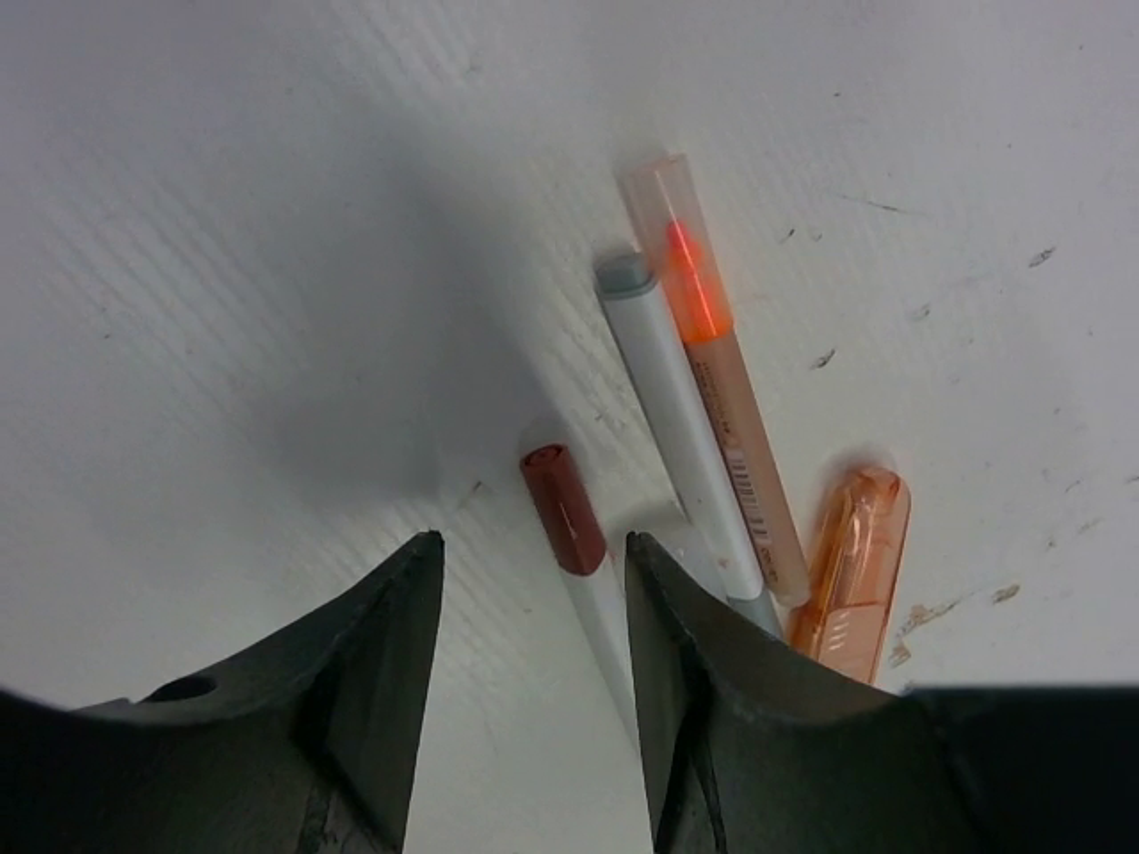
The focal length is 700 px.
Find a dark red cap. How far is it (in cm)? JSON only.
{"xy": [552, 475], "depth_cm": 16.0}
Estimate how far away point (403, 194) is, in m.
0.14
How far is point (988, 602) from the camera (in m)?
0.21
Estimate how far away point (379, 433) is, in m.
0.15
